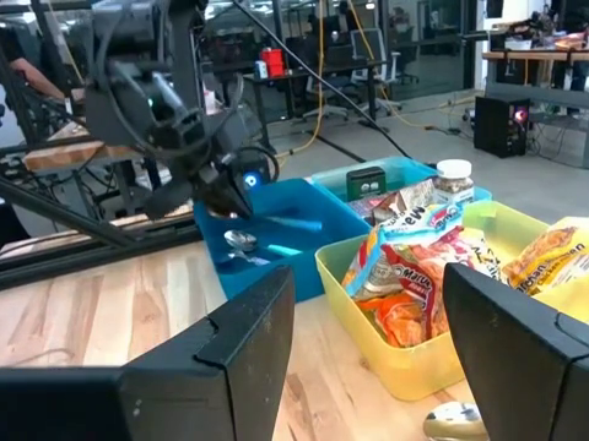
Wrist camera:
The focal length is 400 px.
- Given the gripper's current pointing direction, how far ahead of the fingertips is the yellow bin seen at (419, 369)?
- 15.7 cm
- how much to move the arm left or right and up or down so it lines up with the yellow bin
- right 5.3 cm; down 16.7 cm
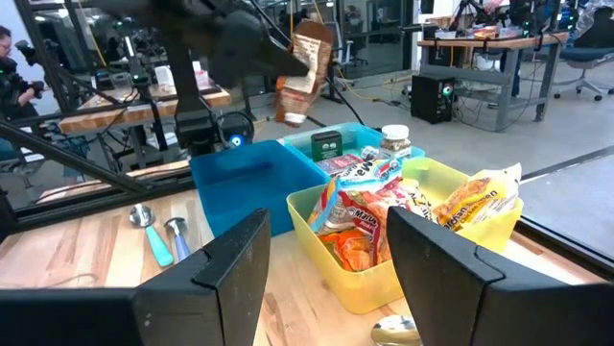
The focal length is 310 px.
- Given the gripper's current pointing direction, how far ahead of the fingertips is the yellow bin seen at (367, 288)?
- 15.7 cm
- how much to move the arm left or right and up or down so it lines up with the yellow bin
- right 5.3 cm; down 16.6 cm
